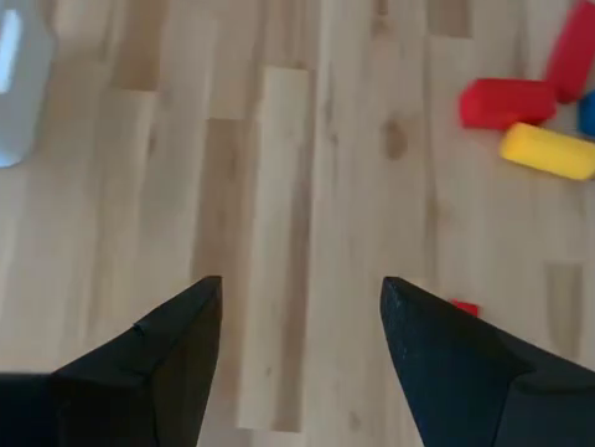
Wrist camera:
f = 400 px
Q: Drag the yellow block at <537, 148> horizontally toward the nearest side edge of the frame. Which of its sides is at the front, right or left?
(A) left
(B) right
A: (B) right
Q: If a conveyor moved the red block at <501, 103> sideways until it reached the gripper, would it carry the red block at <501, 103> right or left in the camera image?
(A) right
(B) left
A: (B) left
